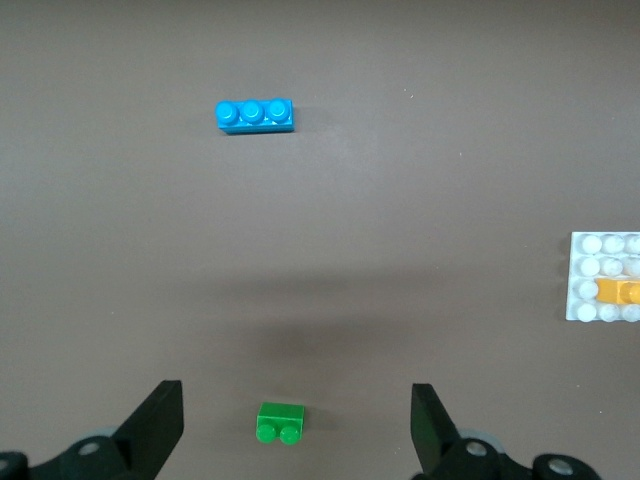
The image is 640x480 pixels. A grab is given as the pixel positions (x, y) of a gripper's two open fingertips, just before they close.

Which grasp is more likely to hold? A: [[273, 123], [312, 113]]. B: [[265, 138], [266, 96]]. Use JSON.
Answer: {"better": "B", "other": "finger_hits_object"}

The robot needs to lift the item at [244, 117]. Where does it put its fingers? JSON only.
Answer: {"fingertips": [[257, 96], [259, 138]]}

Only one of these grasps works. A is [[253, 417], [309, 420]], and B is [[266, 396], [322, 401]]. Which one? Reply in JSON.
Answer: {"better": "A", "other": "misses"}

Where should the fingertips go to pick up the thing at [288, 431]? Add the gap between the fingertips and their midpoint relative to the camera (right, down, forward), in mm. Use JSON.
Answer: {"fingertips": [[253, 416], [307, 424]], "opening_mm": 77, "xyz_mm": [-61, 252, 552]}

